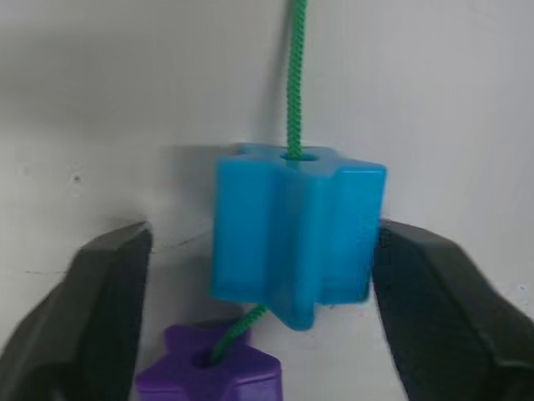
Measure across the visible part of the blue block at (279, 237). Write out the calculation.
True size ≈ 3.2 cm
Edge pixels: (215, 234), (375, 242)
Size in the image = √((375 - 215)² + (242 - 234)²) = 160 px
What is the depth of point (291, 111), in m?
0.095
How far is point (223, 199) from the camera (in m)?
0.082
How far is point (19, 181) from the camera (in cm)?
9.7
